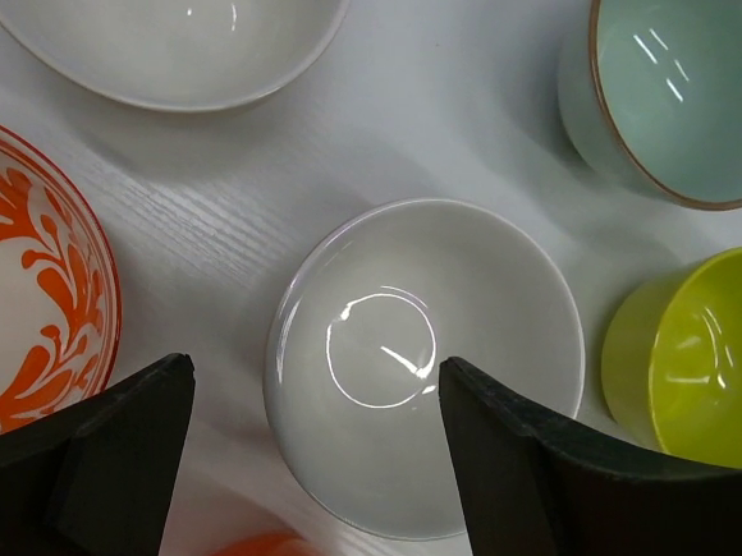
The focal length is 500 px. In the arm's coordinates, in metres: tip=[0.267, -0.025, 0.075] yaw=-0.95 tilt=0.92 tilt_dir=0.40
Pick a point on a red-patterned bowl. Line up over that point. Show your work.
Red-patterned bowl: at (21, 286)
Spot straight below the gripper: (279, 351)
Error right in the image ≈ -0.096 m
Error up in the image ≈ 0.027 m
Image right, in the arm's axes = (cos(yaw), sin(yaw)) = (cos(-0.95), sin(-0.95)) = (0.582, -0.813)
Image up, in the arm's axes = (-sin(yaw), cos(yaw)) = (0.813, 0.582)
Move = error right × image right + error up × image up = -0.096 × (0.582, -0.813) + 0.027 × (0.813, 0.582) = (-0.034, 0.094) m
Target = tip + move = (0.267, -0.025) + (-0.034, 0.094) = (0.233, 0.069) m
Length of the move = √((-0.034)² + 0.094²) = 0.100 m
Lined up before the move (within 0.02 m)? 0.100 ≥ 0.02, so no
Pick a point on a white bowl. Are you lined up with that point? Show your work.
White bowl: at (422, 281)
Spot straight below the gripper: (279, 351)
Error right in the image ≈ 0.065 m
Error up in the image ≈ 0.031 m
Image right, in the arm's axes = (cos(yaw), sin(yaw)) = (cos(-0.95), sin(-0.95)) = (0.582, -0.813)
Image up, in the arm's axes = (-sin(yaw), cos(yaw)) = (0.813, 0.582)
Move = error right × image right + error up × image up = 0.065 × (0.582, -0.813) + 0.031 × (0.813, 0.582) = (0.063, -0.035) m
Target = tip + move = (0.267, -0.025) + (0.063, -0.035) = (0.330, -0.060) m
Length of the move = √(0.063² + (-0.035)²) = 0.072 m
Lined up (within 0.02 m)? 0.072 ≥ 0.02, so no
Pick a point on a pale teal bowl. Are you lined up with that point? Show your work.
Pale teal bowl: at (649, 77)
Spot straight below the gripper: (279, 351)
Error right in the image ≈ 0.172 m
Error up in the image ≈ 0.127 m
Image right, in the arm's axes = (cos(yaw), sin(yaw)) = (cos(-0.95), sin(-0.95)) = (0.582, -0.813)
Image up, in the arm's axes = (-sin(yaw), cos(yaw)) = (0.813, 0.582)
Move = error right × image right + error up × image up = 0.172 × (0.582, -0.813) + 0.127 × (0.813, 0.582) = (0.203, -0.066) m
Target = tip + move = (0.267, -0.025) + (0.203, -0.066) = (0.470, -0.091) m
Length of the move = √(0.203² + (-0.066)²) = 0.213 m
Lined up (within 0.02 m)? 0.213 ≥ 0.02, so no
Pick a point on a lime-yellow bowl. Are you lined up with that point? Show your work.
Lime-yellow bowl: at (672, 350)
Spot straight below the gripper: (279, 351)
Error right in the image ≈ 0.206 m
Error up in the image ≈ -0.005 m
Image right, in the arm's axes = (cos(yaw), sin(yaw)) = (cos(-0.95), sin(-0.95)) = (0.582, -0.813)
Image up, in the arm's axes = (-sin(yaw), cos(yaw)) = (0.813, 0.582)
Move = error right × image right + error up × image up = 0.206 × (0.582, -0.813) + (-0.005) × (0.813, 0.582) = (0.116, -0.170) m
Target = tip + move = (0.267, -0.025) + (0.116, -0.170) = (0.383, -0.195) m
Length of the move = √(0.116² + (-0.170)²) = 0.206 m
Lined up (within 0.02 m)? 0.206 ≥ 0.02, so no
